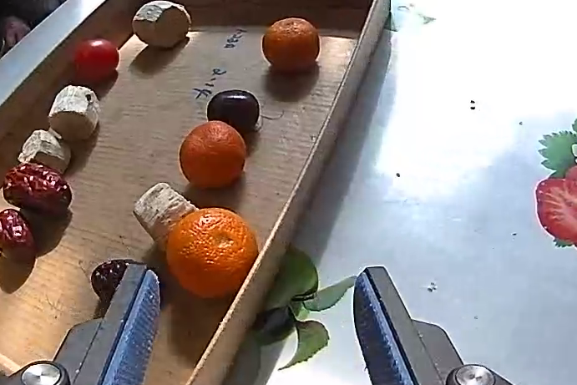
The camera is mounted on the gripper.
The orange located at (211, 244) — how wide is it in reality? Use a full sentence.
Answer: The width of the orange located at (211, 244) is 1.3 inches.
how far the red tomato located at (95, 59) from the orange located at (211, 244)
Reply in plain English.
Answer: Straight-line distance, the red tomato located at (95, 59) to the orange located at (211, 244): 7.7 inches.
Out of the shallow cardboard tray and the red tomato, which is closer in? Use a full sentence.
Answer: In the depth comparison of the shallow cardboard tray and the red tomato, the closer one is the shallow cardboard tray.
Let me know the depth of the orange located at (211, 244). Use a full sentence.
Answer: The range from the camera to the orange located at (211, 244) is 7.4 inches.
